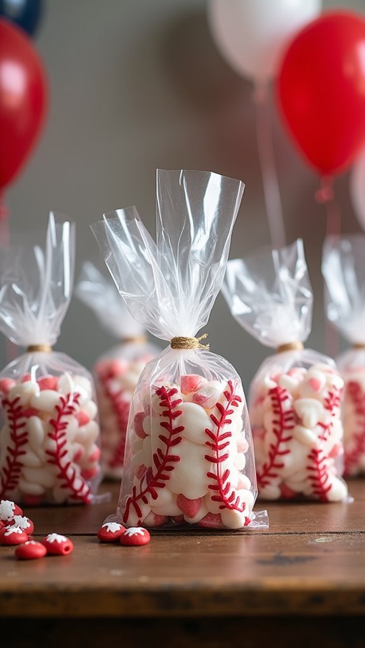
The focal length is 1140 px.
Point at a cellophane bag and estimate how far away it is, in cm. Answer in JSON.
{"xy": [185, 373], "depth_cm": 61.8}
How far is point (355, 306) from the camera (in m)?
0.80
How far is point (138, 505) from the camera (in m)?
0.60
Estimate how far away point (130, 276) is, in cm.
62.3
